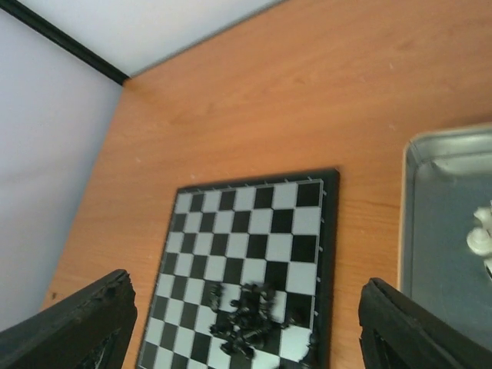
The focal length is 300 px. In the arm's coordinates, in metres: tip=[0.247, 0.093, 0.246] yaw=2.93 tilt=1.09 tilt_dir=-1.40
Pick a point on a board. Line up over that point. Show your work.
Board: at (258, 231)
Where the gripper would land: (409, 317)
Offset right in the picture ≈ -0.146 m
Offset up in the picture ≈ 0.105 m
Picture right, in the arm's axes = (cos(yaw), sin(yaw)) = (cos(2.93), sin(2.93)) = (-0.978, 0.210)
Picture up, in the arm's axes = (-sin(yaw), cos(yaw)) = (-0.210, -0.978)
Move = offset right × picture right + offset up × picture up = -0.146 × (-0.978, 0.210) + 0.105 × (-0.210, -0.978) = (0.121, -0.133) m
Goal = tip + move = (0.247, 0.093) + (0.121, -0.133) = (0.368, -0.040) m
Distance to move = √(0.121² + (-0.133)²) = 0.180 m
Lined up before moving (within 0.02 m)? 0.180 ≥ 0.02, so no
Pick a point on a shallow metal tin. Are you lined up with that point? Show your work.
Shallow metal tin: at (448, 164)
Where the gripper would land: (409, 317)
Offset right in the picture ≈ 0.066 m
Offset up in the picture ≈ 0.131 m
Picture right, in the arm's axes = (cos(yaw), sin(yaw)) = (cos(2.93), sin(2.93)) = (-0.978, 0.210)
Picture up, in the arm's axes = (-sin(yaw), cos(yaw)) = (-0.210, -0.978)
Move = offset right × picture right + offset up × picture up = 0.066 × (-0.978, 0.210) + 0.131 × (-0.210, -0.978) = (-0.092, -0.114) m
Goal = tip + move = (0.247, 0.093) + (-0.092, -0.114) = (0.155, -0.021) m
Distance to move = √((-0.092)² + (-0.114)²) = 0.146 m
Lined up (within 0.02 m)? 0.146 ≥ 0.02, so no
